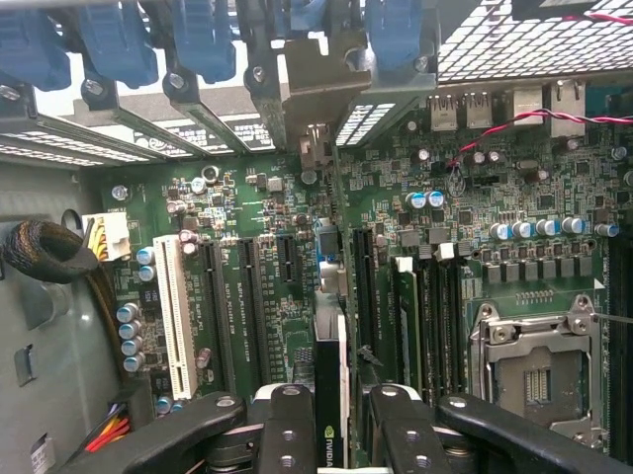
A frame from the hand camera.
(1) So how far is the spot at (405, 293) from the motherboard @ (248, 197)?
[A] 289 millimetres
[B] 166 millimetres
[C] 96 millimetres
Solution: [C]
(2) Where along the depth axis is the motherboard @ (248, 197), counting from the camera?
[A] 207 millimetres
[B] 346 millimetres
Solution: [A]
(3) From the camera, how far is the spot at (35, 294)?
[A] 159 millimetres
[B] 81 millimetres
Solution: [A]
(4) Judging by depth only, is the spot at (50, 310) nearer to the viewer than the spot at (405, 293)?
[A] No
[B] Yes
Solution: [B]
(5) In this picture, how far from the camera is the spot at (41, 231)?
[A] 152 millimetres
[B] 47 millimetres
[C] 85 millimetres
[D] 26 millimetres
Solution: [A]
(6) How far is the spot at (124, 21) from me, looking through this camera?
[A] 78 millimetres
[B] 43 millimetres
Solution: [A]
(7) Length of the straight line joining the spot at (41, 231) and the spot at (373, 217)?
[A] 23 millimetres
[B] 44 millimetres
[C] 81 millimetres
[D] 151 millimetres
Solution: [D]
